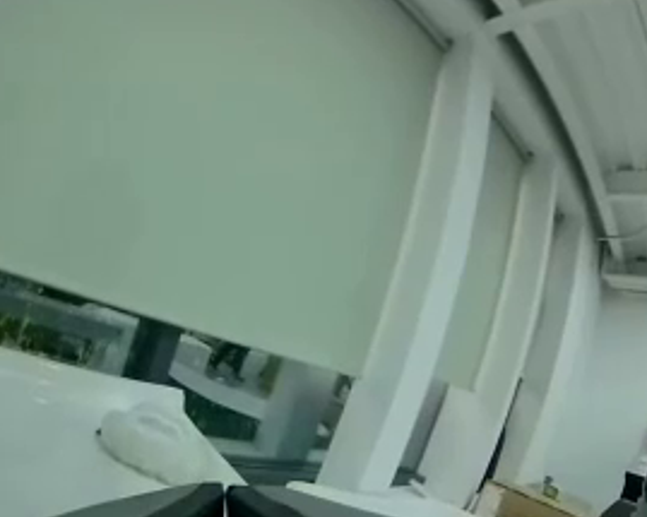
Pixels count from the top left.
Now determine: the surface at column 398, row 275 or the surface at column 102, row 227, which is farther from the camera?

the surface at column 398, row 275

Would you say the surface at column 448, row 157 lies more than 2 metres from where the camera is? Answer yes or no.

no

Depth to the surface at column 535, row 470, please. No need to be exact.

2.6 metres

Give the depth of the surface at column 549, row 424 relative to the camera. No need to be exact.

2.6 metres

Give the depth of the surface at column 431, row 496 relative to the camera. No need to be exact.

1.9 metres

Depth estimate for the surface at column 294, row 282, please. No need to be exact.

1.2 metres

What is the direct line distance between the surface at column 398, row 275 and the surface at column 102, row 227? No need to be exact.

1.1 metres

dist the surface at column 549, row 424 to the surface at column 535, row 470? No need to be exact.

0.4 metres

